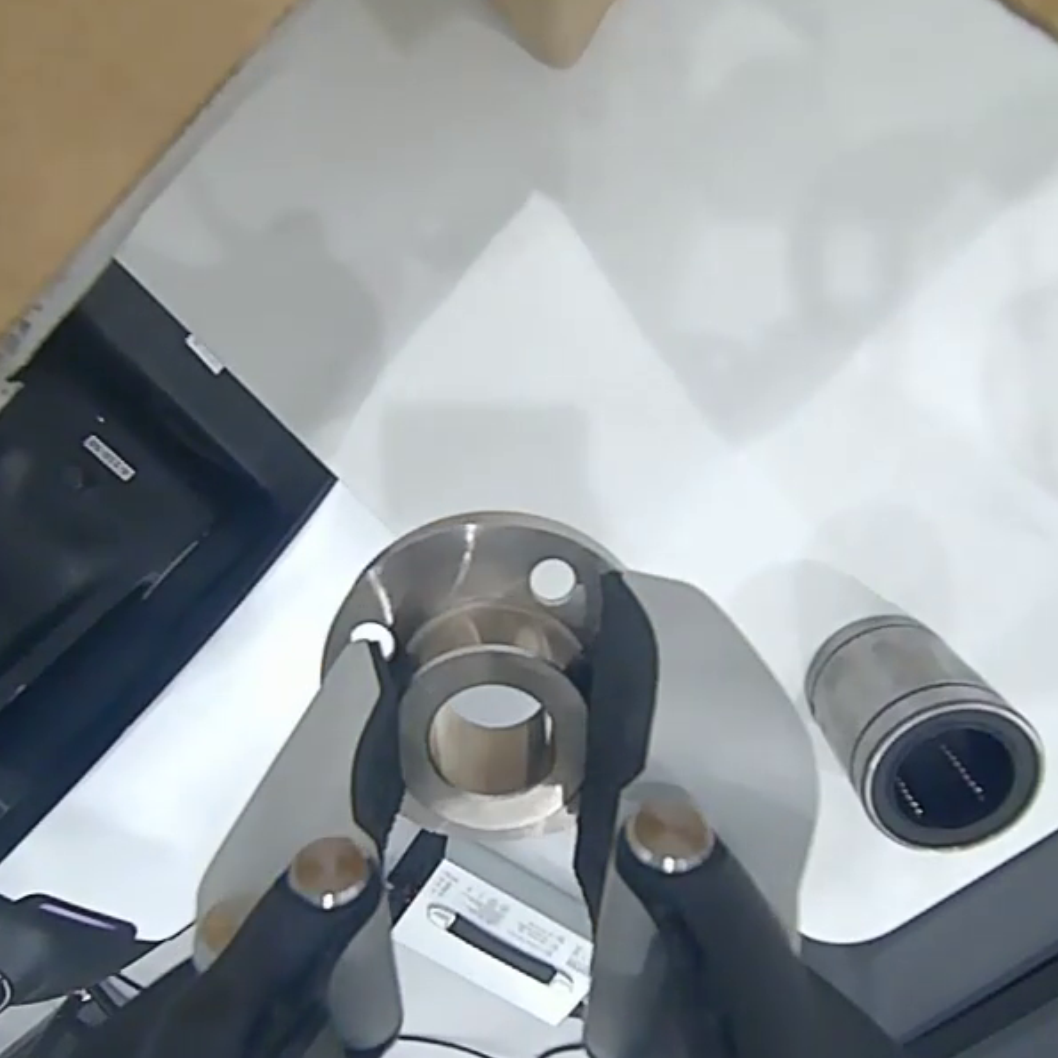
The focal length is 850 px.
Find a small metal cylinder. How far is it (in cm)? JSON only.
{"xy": [930, 744], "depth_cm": 25.8}
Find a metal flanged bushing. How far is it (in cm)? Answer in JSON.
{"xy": [480, 612], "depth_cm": 12.7}
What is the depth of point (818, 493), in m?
0.283
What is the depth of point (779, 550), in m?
0.292
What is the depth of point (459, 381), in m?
0.281
